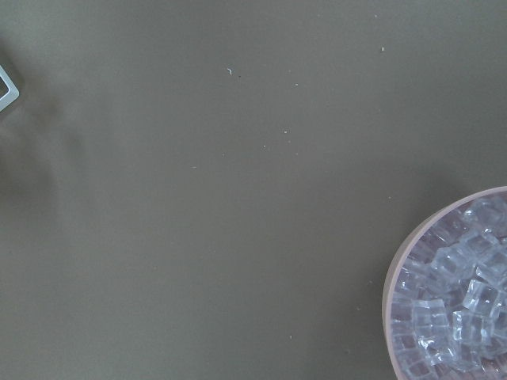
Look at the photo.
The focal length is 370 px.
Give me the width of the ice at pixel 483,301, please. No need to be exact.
26 millimeters
